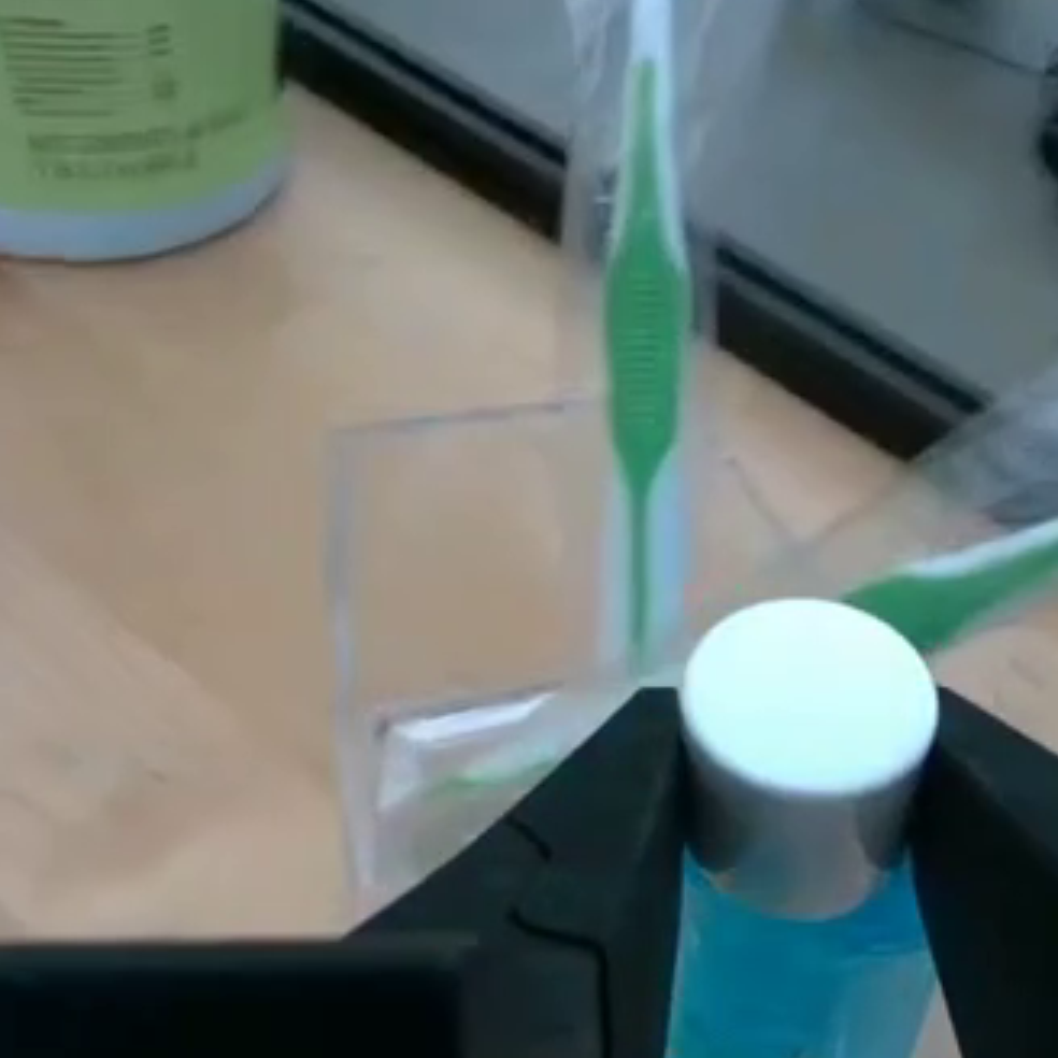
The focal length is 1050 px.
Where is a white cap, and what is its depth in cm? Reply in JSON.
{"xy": [808, 685], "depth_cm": 9.1}
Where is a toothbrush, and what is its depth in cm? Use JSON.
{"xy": [643, 243], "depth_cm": 13.7}
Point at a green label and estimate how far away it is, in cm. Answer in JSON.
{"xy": [72, 75], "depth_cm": 22.1}
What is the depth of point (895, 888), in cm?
10.0
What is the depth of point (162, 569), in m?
0.213
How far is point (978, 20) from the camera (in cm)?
256.9
